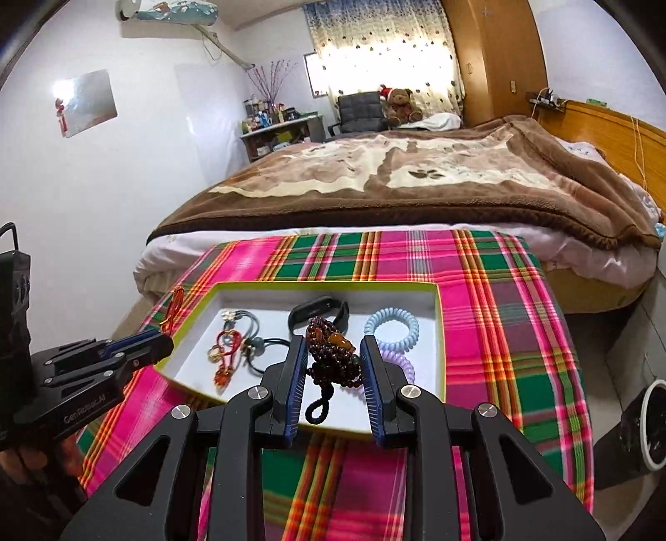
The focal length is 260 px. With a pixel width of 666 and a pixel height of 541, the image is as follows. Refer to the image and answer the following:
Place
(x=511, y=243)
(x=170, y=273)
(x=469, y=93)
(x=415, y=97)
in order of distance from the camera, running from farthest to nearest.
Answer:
(x=415, y=97) > (x=469, y=93) > (x=170, y=273) > (x=511, y=243)

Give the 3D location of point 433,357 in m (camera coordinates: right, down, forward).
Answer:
(0.092, 0.070, 0.210)

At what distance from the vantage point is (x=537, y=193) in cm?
42.4

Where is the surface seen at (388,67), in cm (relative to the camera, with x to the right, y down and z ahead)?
(55.4, -203.2, 178.8)

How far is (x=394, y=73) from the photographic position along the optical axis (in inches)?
71.62

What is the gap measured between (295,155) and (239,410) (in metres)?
1.518

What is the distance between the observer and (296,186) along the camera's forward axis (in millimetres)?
848

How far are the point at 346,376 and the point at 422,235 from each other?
0.304 meters

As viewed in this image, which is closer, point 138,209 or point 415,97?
point 138,209

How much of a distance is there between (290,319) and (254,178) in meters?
0.875

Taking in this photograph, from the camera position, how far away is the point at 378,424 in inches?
2.65

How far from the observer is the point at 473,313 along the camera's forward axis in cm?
23.6

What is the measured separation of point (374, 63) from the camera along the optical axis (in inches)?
70.34

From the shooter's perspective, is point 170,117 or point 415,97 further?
point 415,97

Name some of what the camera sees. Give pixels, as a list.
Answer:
- dark bead bracelet (330,347)

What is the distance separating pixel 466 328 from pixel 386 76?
2.622 meters

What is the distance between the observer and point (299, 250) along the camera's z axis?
40.3 centimetres

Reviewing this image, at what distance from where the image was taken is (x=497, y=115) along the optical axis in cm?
123.4
